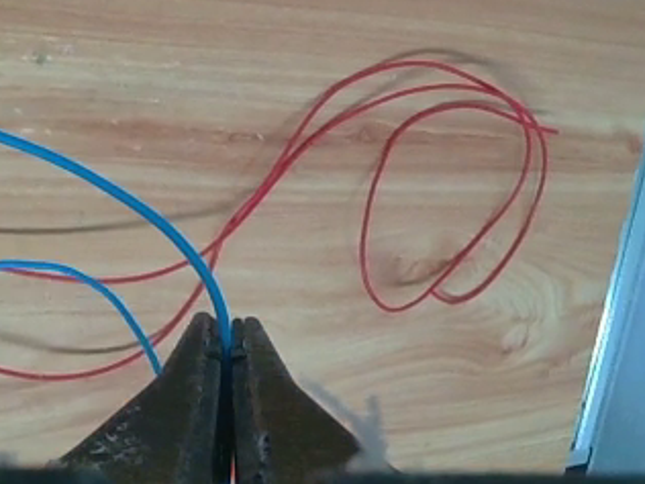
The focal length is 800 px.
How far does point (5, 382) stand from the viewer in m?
0.27

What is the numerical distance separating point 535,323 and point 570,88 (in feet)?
0.36

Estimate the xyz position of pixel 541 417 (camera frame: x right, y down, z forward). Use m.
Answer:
(0.107, 0.086, 0.406)

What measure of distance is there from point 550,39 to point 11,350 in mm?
242

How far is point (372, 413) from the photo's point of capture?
0.35m

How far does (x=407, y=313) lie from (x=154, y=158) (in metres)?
0.13

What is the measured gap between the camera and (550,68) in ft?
1.10

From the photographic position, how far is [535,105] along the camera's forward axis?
0.34 meters

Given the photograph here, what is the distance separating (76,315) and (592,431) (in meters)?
0.32

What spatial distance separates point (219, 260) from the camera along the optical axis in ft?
0.96

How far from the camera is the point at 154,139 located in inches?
10.50

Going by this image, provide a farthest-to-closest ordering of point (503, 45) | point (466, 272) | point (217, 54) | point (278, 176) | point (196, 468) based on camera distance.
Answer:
point (466, 272), point (503, 45), point (278, 176), point (217, 54), point (196, 468)

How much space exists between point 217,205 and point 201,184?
1.0cm

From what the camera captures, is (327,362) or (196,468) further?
(327,362)

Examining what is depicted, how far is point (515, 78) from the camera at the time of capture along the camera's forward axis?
330 mm

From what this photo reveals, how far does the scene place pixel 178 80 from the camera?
264mm

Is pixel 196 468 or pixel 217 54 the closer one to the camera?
pixel 196 468

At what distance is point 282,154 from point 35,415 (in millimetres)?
131

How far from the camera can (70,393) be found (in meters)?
0.28

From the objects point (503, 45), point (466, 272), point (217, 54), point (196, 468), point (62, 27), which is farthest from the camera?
point (466, 272)

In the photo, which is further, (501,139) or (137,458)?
(501,139)

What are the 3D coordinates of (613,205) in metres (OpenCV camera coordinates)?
(0.132, -0.017, 0.379)

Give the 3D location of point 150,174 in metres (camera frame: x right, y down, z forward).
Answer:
(-0.060, -0.023, 0.270)
